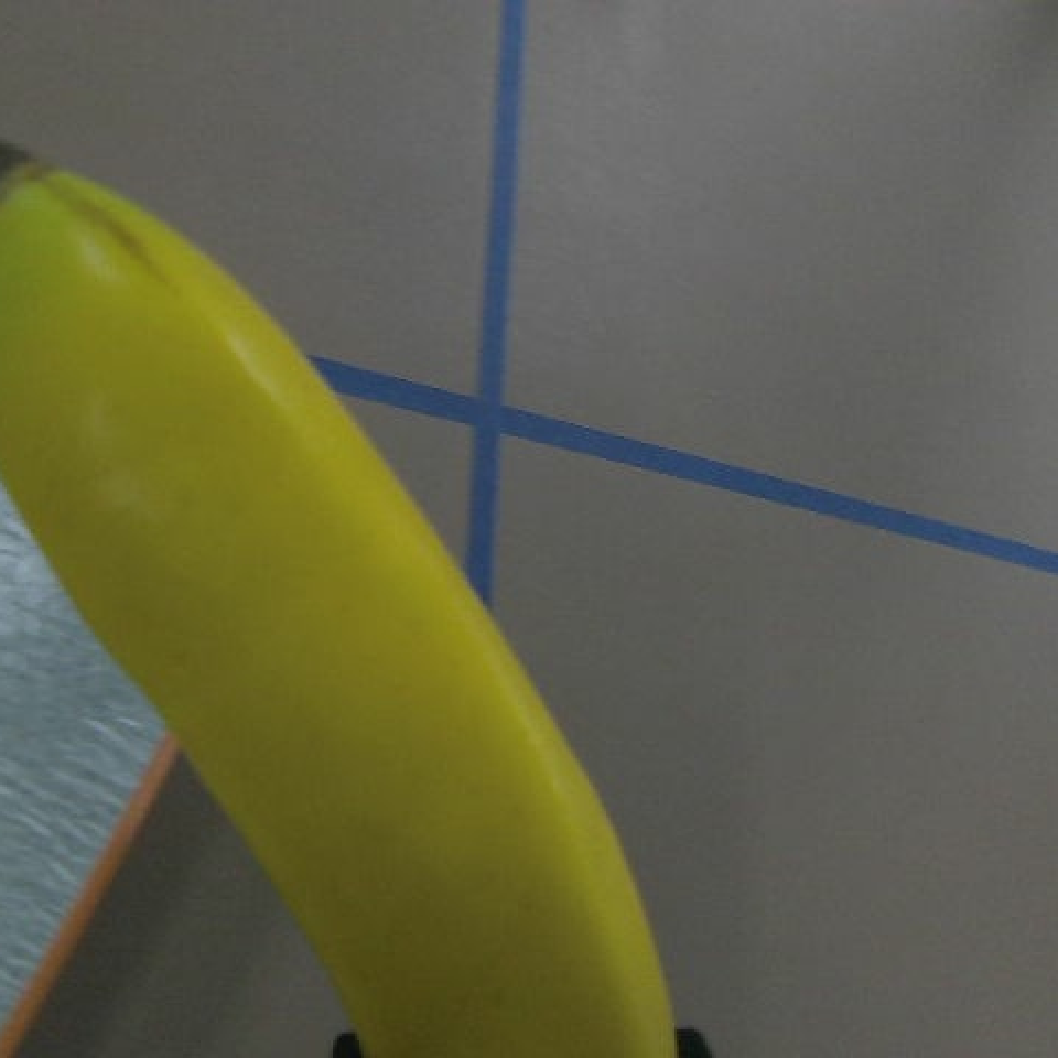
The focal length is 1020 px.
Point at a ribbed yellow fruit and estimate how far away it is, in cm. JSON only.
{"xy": [239, 545], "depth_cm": 10.6}
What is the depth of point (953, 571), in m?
0.441
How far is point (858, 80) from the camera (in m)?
0.469
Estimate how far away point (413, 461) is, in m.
0.336
